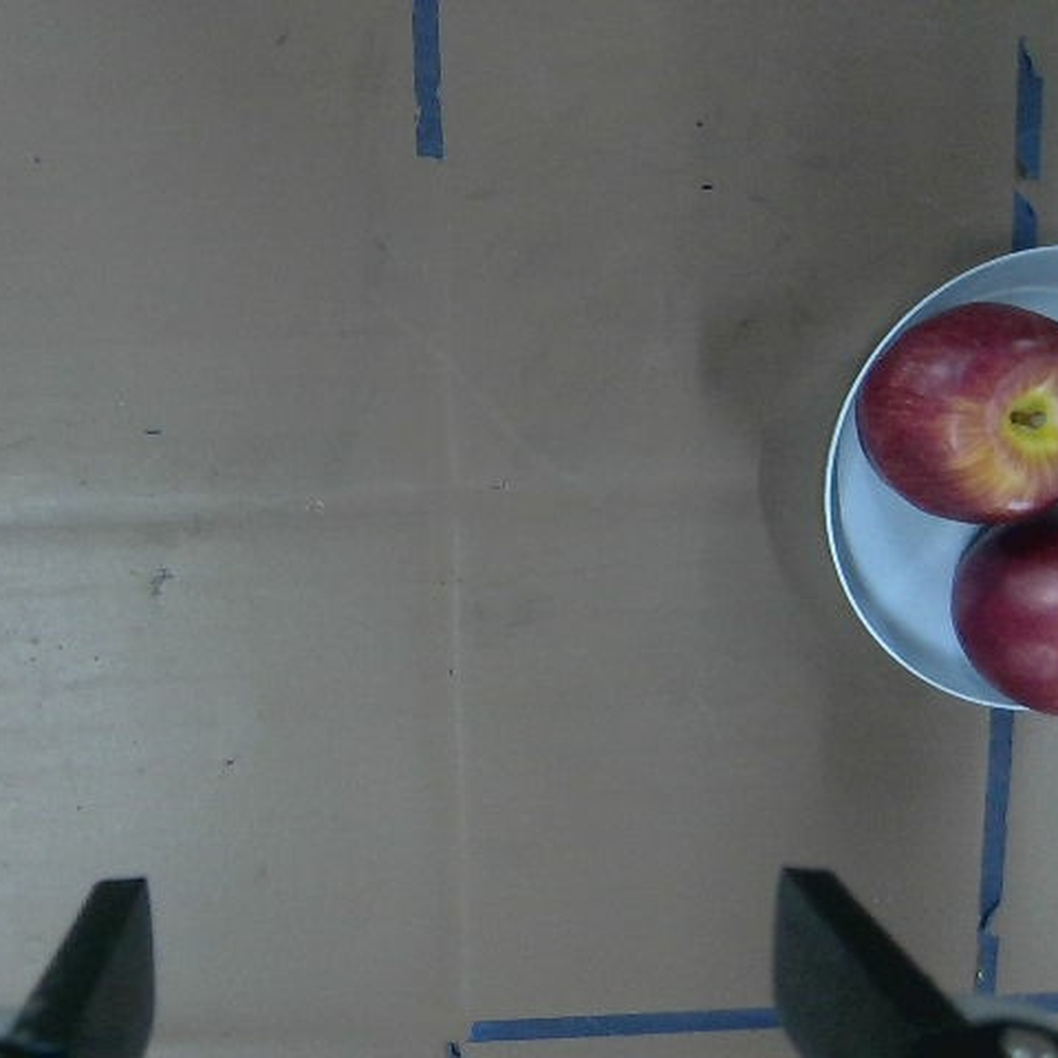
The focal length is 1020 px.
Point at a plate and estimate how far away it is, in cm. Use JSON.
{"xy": [893, 552], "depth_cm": 41.7}
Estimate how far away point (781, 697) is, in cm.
43.3
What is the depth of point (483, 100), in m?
0.39
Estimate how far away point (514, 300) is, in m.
0.41
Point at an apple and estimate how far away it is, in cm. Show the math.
Pixel: (973, 402)
Opposite edges: (968, 305), (968, 521)
Apparent span = 521 - 305 = 216 px
Physical span ~ 7.6 cm
Depth = focal length * physical span / apparent span = 1020 * 7.6 / 216 = 35.9 cm
